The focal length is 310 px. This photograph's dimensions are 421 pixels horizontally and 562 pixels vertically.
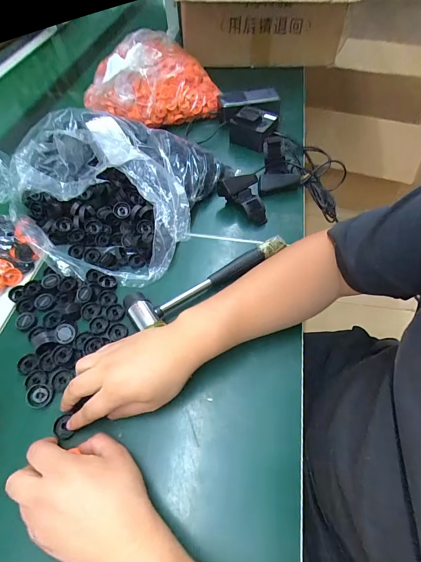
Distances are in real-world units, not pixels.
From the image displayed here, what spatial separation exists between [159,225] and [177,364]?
0.689ft

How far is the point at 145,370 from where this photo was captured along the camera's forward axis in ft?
1.027

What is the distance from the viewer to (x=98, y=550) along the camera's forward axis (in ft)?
0.784

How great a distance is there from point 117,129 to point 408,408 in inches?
20.76

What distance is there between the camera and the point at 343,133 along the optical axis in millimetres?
1112

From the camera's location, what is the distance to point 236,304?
344 mm

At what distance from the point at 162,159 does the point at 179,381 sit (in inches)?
13.82

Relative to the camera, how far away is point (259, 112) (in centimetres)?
60.6

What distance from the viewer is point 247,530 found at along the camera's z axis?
29.8 cm

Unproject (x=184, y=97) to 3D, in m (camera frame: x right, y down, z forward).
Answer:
(-0.054, -0.384, 0.648)

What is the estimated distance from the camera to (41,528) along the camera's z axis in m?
0.255

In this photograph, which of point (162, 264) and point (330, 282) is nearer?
point (330, 282)

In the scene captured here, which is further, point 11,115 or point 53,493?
point 11,115

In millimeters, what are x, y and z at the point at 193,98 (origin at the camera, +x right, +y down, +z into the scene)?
(-35, -390, 662)

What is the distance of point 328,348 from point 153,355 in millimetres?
349

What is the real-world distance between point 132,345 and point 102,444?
0.325 ft

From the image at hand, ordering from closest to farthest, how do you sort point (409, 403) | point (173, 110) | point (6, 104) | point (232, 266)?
point (409, 403), point (232, 266), point (173, 110), point (6, 104)

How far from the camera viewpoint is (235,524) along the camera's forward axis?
29.9 cm

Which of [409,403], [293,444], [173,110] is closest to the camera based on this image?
[409,403]

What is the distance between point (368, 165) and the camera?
1.252 m

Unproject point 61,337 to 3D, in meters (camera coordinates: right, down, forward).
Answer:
(-0.189, 0.072, 0.395)

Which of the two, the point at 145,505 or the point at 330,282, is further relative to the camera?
the point at 330,282

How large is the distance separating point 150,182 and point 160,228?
0.070 metres
